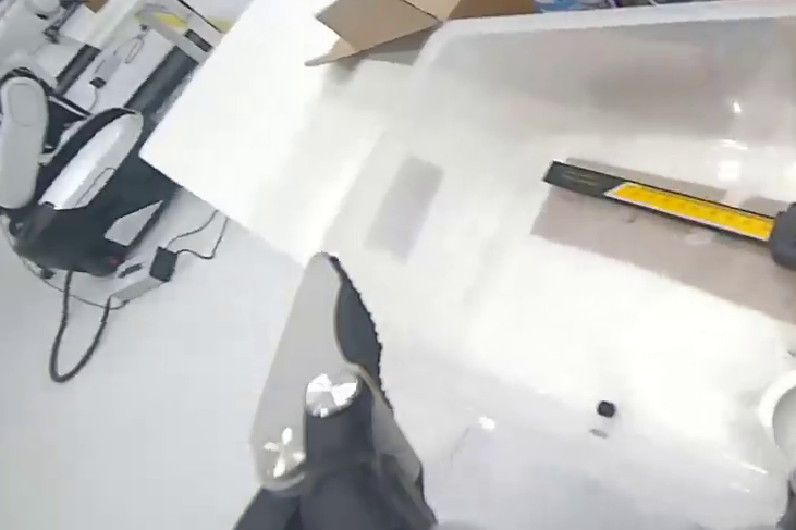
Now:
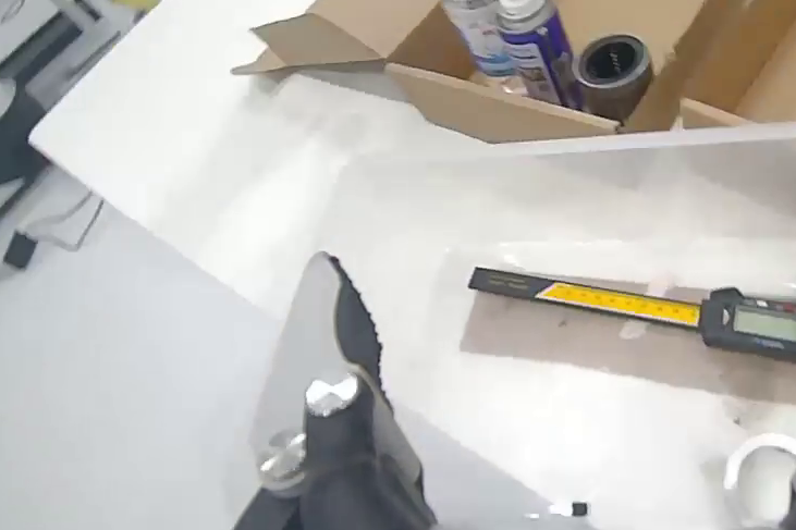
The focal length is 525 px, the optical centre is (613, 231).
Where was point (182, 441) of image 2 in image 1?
hidden
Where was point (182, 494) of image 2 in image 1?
hidden
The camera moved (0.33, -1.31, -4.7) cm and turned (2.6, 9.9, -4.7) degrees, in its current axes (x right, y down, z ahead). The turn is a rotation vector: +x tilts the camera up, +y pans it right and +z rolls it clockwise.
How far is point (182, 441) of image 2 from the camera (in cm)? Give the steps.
Same point in image 1: hidden, so can't triangulate
Depth by eye ≈ 115.6 cm
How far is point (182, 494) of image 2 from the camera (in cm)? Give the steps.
Same point in image 1: hidden, so can't triangulate
Depth by eye ≈ 108.6 cm
